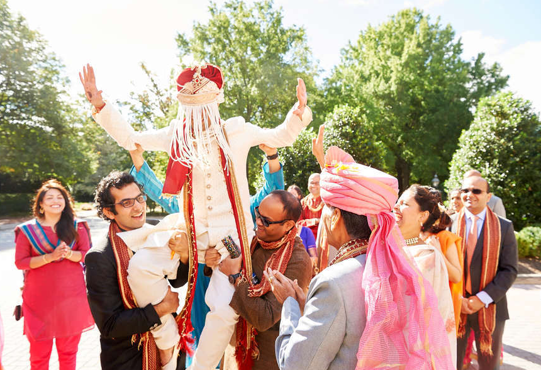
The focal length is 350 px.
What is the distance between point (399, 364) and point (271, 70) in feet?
49.2

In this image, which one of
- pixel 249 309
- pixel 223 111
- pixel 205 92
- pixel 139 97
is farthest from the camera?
pixel 139 97

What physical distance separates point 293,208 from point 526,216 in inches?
382

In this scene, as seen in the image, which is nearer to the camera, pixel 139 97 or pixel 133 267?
pixel 133 267

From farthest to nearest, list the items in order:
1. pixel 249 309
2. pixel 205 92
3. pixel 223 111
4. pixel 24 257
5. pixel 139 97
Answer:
pixel 139 97, pixel 223 111, pixel 24 257, pixel 205 92, pixel 249 309

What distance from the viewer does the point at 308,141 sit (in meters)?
9.83

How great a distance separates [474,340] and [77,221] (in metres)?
4.39

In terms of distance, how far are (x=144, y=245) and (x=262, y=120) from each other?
14324mm

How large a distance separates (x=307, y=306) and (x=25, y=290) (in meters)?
3.15

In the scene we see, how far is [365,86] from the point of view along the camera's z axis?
19.5m

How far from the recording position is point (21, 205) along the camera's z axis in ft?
75.7

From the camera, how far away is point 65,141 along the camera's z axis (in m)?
20.9

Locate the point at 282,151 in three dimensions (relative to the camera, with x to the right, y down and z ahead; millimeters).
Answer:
(329, -938, 9754)

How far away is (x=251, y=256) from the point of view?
241 centimetres

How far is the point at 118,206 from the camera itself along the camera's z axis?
231 cm

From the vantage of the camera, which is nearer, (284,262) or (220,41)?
(284,262)

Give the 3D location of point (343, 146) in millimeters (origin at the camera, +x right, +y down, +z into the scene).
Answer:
(1949, -1012, 9256)

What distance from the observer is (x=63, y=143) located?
20.8 meters

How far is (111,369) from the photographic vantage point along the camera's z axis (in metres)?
2.21

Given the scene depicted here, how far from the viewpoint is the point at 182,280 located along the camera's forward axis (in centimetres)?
248

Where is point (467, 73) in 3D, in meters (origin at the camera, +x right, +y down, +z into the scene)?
(11.22, -6.34, 19.68)

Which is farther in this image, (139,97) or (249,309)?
(139,97)

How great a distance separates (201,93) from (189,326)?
1.60 meters
